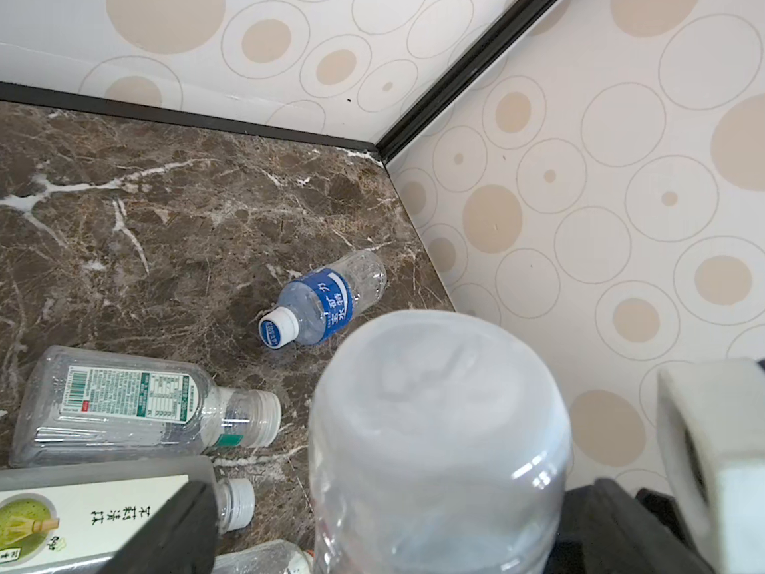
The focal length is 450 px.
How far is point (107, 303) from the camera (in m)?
0.35
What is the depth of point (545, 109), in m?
0.66
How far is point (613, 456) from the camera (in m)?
0.64
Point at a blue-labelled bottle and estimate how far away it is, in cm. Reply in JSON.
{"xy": [324, 298], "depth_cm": 42.7}
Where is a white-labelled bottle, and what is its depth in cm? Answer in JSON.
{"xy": [107, 407], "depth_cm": 26.8}
